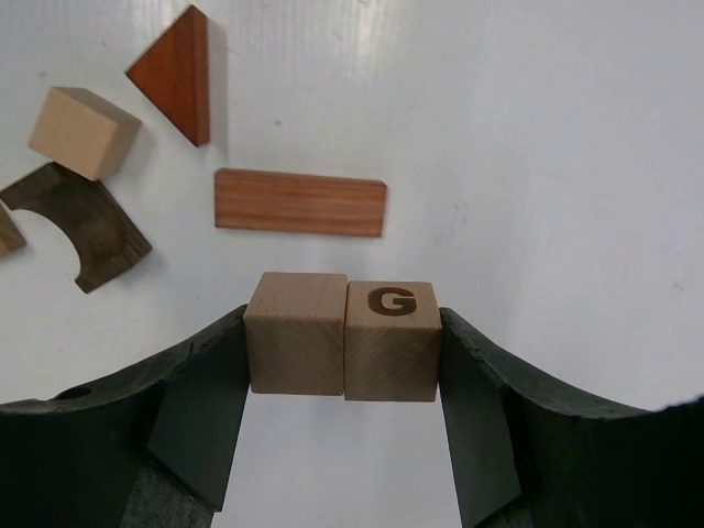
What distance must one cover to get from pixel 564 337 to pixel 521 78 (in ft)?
0.564

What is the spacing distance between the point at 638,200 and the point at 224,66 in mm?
251

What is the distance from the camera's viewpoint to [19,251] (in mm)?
233

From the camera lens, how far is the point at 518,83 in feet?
0.759

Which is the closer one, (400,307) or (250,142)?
(400,307)

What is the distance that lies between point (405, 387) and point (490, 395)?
0.057 m

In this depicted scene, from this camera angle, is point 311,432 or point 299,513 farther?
point 299,513

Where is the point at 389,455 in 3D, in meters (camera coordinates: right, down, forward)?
(0.021, 0.142, 0.315)

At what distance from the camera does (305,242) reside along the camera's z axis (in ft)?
0.819

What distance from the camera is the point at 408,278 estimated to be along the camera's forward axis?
0.872 ft

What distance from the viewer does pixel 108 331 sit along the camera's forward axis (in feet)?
0.838

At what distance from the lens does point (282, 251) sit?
25.0 cm

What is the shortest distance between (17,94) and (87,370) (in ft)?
0.517

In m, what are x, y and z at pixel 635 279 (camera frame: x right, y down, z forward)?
(0.183, 0.012, 0.285)

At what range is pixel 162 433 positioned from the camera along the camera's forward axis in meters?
0.079

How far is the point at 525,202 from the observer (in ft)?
0.842

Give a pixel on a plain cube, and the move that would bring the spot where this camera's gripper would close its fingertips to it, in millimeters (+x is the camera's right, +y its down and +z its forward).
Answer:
[296, 333], offset (-14, 3, -21)

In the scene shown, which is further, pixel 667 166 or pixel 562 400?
pixel 667 166
